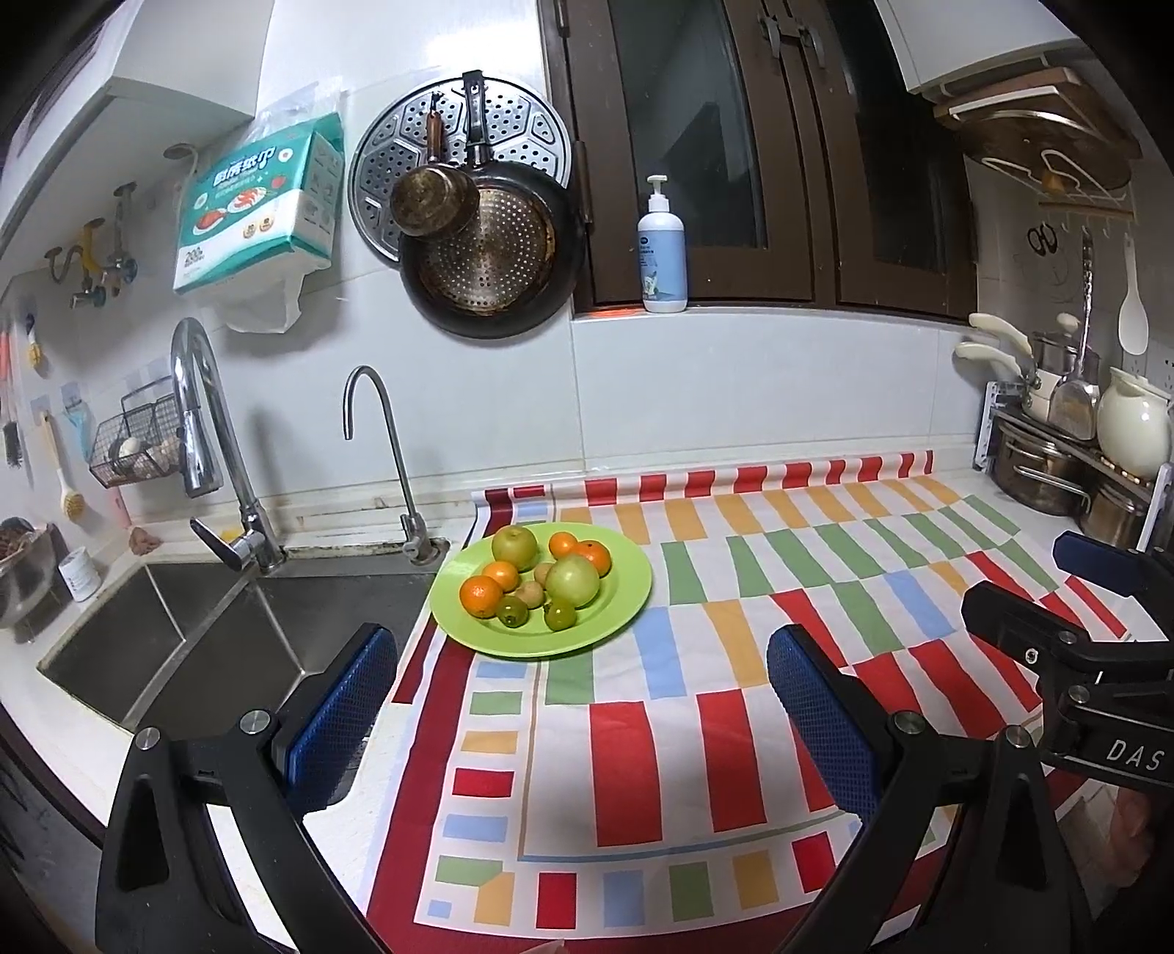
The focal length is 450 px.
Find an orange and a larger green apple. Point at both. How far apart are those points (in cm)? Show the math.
Orange: pixel (478, 591), depth: about 39.9 cm
Larger green apple: pixel (572, 577), depth: about 39.8 cm
Offset in the image plane: about 8.7 cm
Depth offset = 39.9 - 39.8 = 0.1 cm
Straight-line distance = sqrt(offset in the image plane^2 + depth offset^2) = sqrt(8.7^2 + 0.1^2) = 8.7 cm
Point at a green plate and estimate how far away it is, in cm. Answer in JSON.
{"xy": [625, 588], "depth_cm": 42.2}
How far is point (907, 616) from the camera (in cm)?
33.6
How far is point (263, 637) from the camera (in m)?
0.43
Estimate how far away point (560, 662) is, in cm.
35.8
